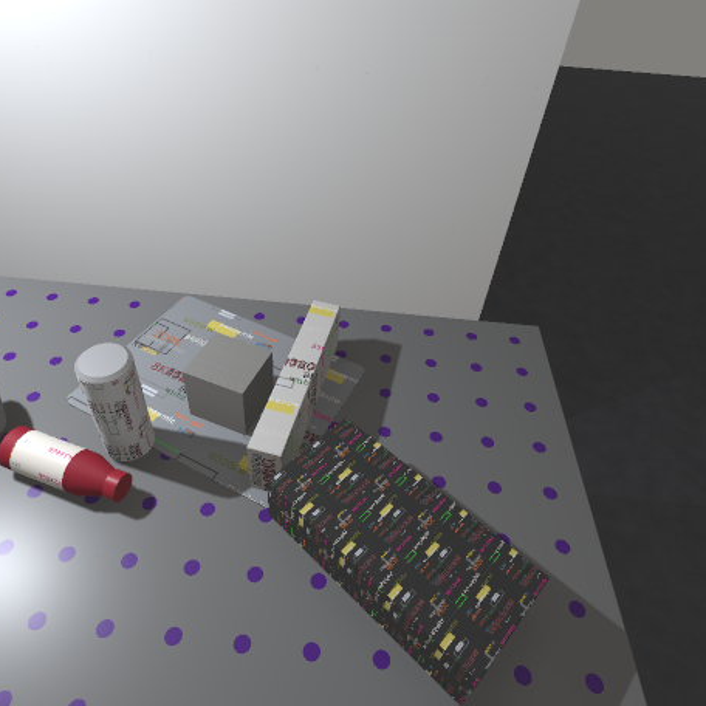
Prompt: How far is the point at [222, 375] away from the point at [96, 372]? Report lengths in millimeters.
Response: 132

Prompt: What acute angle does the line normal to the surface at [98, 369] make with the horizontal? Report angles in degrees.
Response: 89

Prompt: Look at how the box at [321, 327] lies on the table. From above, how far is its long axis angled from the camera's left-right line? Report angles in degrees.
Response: 77

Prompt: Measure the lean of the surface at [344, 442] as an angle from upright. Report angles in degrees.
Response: 90

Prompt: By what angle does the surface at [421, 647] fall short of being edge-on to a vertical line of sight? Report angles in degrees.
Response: 0

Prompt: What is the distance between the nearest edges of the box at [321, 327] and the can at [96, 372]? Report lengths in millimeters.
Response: 119

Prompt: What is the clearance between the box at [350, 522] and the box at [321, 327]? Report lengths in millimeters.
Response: 6

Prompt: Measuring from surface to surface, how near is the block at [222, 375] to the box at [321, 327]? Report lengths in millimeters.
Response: 19

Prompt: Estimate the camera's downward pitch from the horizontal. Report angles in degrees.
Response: 45

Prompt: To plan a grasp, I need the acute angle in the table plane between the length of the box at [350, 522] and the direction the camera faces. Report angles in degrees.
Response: 52

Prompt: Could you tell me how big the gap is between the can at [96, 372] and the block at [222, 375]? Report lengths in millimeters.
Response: 46

